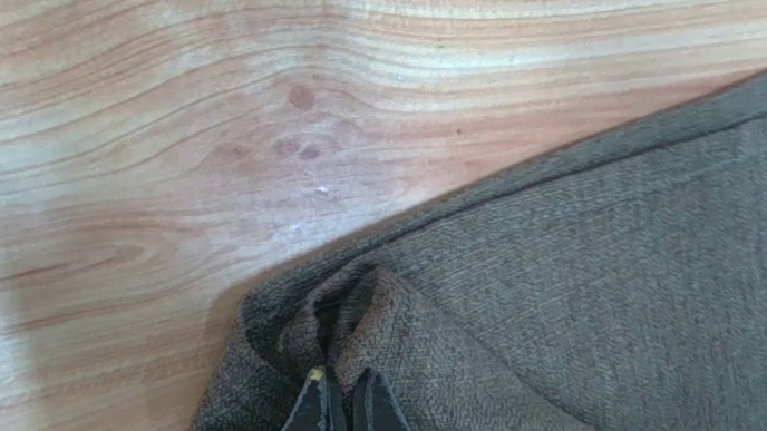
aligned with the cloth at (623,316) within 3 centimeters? no
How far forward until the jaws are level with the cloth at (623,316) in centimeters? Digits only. 3.8
